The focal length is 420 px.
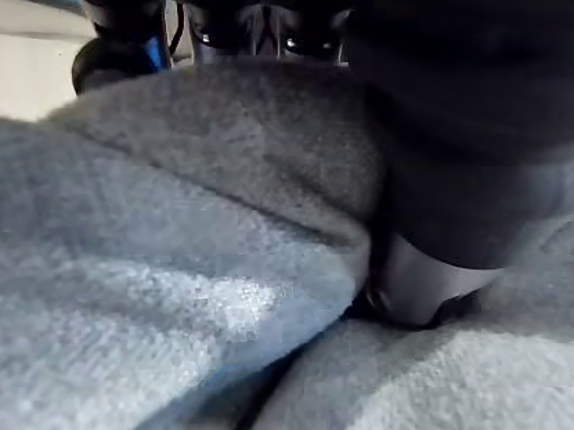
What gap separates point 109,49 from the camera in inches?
4.09

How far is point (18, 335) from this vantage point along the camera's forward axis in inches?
2.66

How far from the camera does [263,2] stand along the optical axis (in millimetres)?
86

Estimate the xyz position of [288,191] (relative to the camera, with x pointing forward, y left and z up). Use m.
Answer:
(0.071, 0.000, 0.004)

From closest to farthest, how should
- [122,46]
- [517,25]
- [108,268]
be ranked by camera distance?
[517,25], [108,268], [122,46]

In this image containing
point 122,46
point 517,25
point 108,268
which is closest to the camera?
point 517,25

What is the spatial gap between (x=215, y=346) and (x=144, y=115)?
0.043 m

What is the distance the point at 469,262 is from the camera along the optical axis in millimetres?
72

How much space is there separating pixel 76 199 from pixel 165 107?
0.073ft

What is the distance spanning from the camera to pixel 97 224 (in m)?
0.073

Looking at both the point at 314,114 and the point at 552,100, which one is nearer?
the point at 552,100

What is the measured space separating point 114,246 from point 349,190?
41 millimetres

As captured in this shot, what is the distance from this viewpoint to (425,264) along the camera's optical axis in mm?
73

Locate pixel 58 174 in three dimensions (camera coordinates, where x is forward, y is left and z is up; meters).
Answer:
(0.075, 0.039, 0.007)

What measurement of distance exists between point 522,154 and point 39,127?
0.267ft

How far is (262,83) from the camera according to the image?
0.259 ft

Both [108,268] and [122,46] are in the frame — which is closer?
[108,268]

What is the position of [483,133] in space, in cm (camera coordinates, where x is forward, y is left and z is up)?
(6.1, -3.0, 1.2)

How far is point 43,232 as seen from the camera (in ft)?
0.239

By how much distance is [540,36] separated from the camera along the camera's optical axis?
0.167 feet

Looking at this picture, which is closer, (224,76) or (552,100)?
(552,100)

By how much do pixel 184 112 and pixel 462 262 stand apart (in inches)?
2.24

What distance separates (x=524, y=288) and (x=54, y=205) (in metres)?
0.086
